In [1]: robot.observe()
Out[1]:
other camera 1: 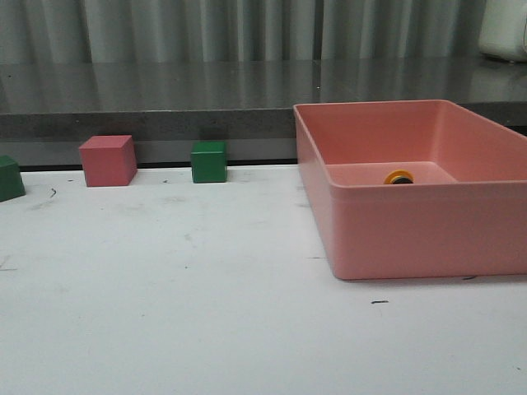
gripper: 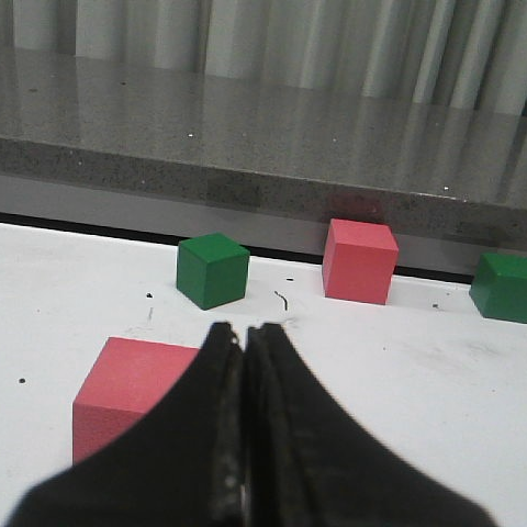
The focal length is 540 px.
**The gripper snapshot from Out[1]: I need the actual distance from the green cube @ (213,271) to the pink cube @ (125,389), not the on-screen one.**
~18.9 cm

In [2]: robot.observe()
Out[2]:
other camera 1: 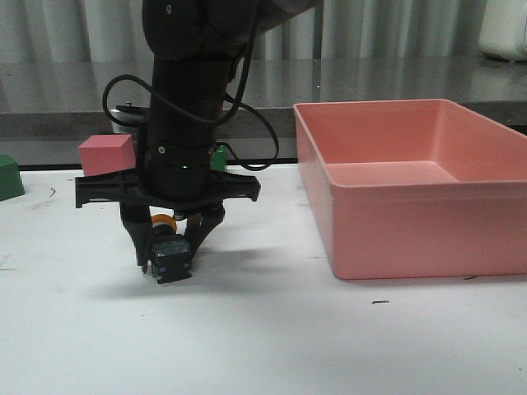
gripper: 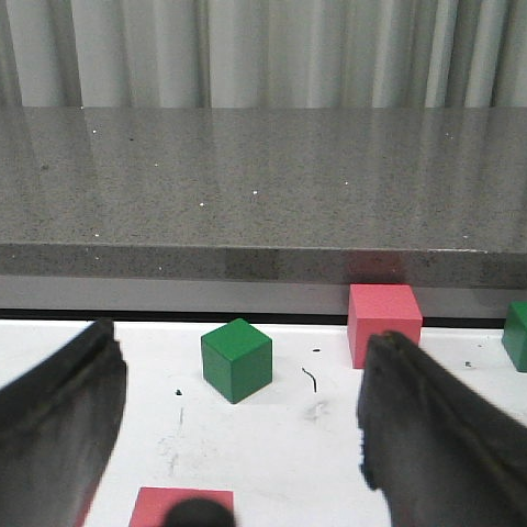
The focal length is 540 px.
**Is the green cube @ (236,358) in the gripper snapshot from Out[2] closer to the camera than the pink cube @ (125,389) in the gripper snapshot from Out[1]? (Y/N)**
N

